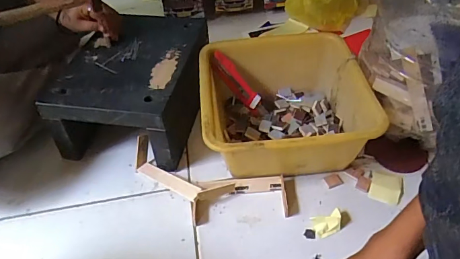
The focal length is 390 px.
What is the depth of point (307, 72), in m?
0.613
